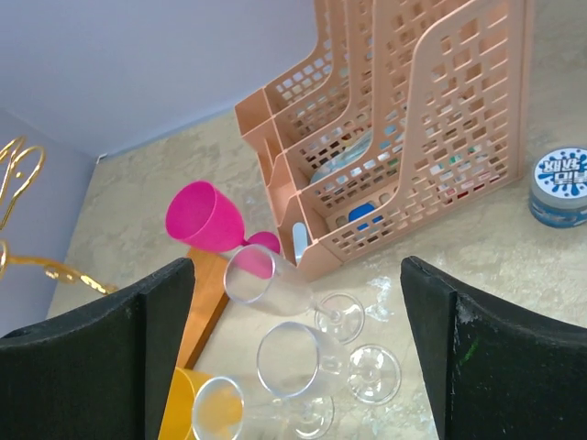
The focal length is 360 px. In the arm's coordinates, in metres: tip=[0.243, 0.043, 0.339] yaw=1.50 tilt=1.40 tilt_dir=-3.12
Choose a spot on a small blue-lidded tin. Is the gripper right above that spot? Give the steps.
Small blue-lidded tin: pixel (559, 187)
Where the gripper would land: (437, 358)
Offset right in the image ≈ 0.154 m
Offset up in the image ≈ 0.142 m
Image right, in the arm's axes = (cos(yaw), sin(yaw)) = (cos(1.50), sin(1.50)) = (0.071, 0.997)
Image up, in the arm's axes = (-sin(yaw), cos(yaw)) = (-0.997, 0.071)
Move = offset right * image right + offset up * image up = 0.154 * (0.071, 0.997) + 0.142 * (-0.997, 0.071) = (-0.131, 0.164) m
New position = tip + move = (0.243, 0.043) + (-0.131, 0.164) = (0.112, 0.207) m
Length of the move = sqrt((-0.131)^2 + 0.164^2) = 0.210 m
Lined up (within 0.02 m)? 0.210 >= 0.02, so no
